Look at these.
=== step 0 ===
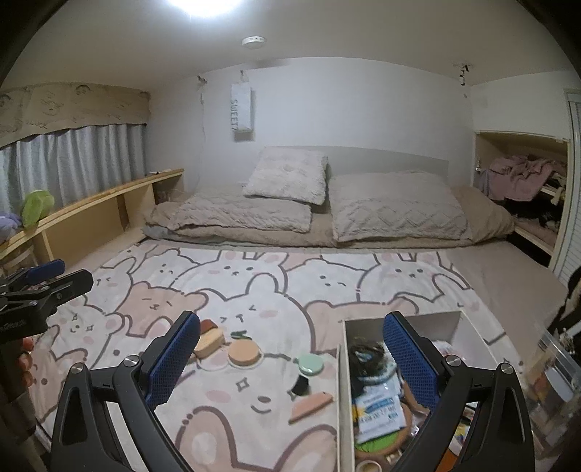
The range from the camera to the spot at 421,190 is 37.1 in.
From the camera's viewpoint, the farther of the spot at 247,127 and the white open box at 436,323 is the spot at 247,127.
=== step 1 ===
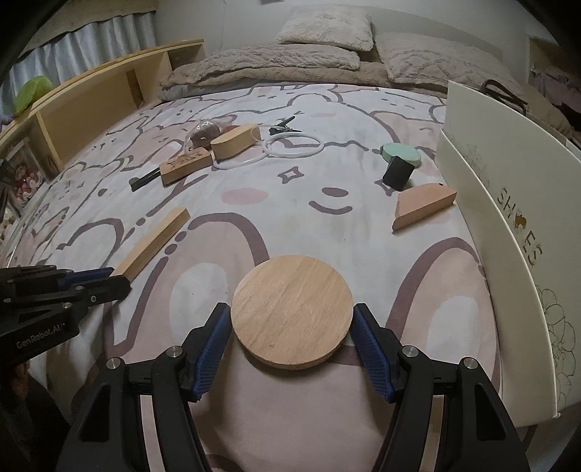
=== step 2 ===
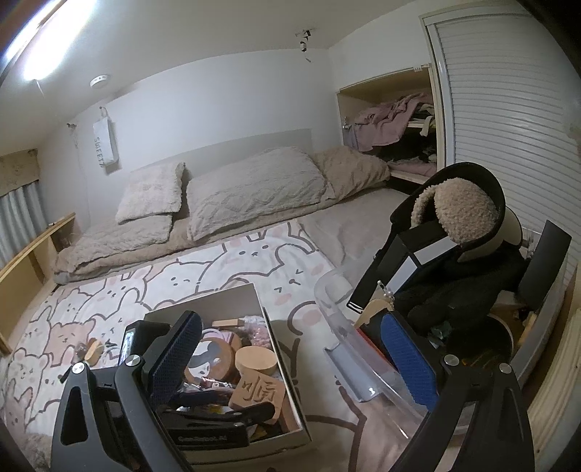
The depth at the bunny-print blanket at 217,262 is 30.2 in.
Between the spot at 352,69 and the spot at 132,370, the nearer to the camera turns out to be the spot at 132,370.
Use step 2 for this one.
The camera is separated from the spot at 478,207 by 8.1 in.
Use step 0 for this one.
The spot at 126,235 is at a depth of 39.0 in.
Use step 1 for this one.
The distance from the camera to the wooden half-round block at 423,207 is 6.2 in.
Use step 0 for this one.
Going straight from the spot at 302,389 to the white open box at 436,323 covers 11.4 in.
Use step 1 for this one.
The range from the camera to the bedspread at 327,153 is 9.9 in.
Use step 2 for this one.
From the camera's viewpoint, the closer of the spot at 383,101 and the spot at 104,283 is the spot at 104,283.
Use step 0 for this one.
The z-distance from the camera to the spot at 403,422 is 7.5 in.
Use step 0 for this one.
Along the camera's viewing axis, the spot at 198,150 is 48.7 in out.
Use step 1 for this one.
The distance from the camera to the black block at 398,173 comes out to 7.6 in.
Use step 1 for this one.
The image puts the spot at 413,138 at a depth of 10.9 in.
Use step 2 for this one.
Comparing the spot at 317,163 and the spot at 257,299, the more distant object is the spot at 317,163.
